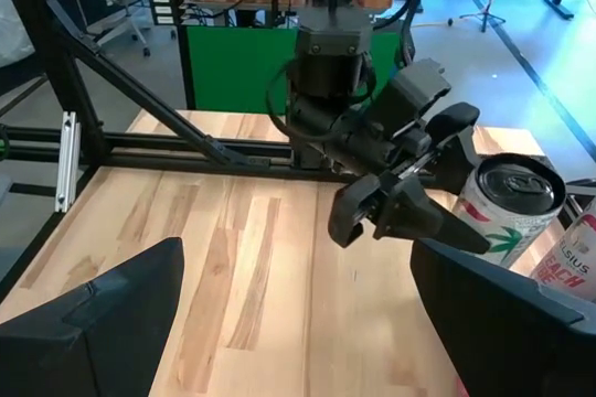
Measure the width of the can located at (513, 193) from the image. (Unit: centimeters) 5.8 centimeters
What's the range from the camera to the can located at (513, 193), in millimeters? 236 millimeters
